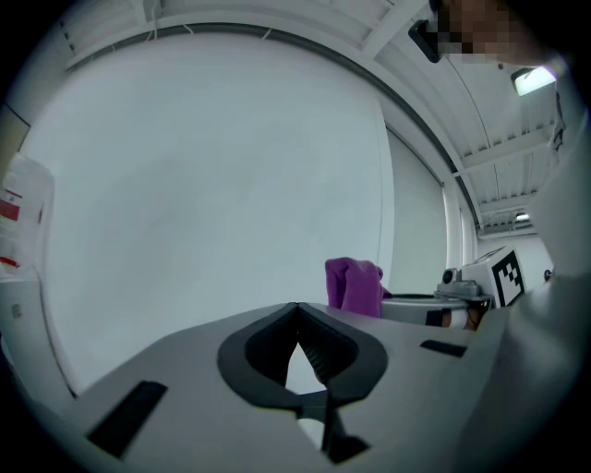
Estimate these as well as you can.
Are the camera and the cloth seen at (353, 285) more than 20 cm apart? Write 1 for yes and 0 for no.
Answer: 0
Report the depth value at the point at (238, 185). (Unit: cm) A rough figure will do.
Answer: about 36 cm
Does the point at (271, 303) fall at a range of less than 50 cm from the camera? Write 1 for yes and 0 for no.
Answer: 1
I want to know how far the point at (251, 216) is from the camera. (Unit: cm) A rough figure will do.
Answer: about 37 cm
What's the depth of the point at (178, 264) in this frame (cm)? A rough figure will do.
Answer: about 29 cm
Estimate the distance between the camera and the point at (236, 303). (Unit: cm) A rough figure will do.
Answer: about 33 cm
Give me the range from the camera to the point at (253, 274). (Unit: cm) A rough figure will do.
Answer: about 35 cm
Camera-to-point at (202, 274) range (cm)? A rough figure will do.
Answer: about 31 cm
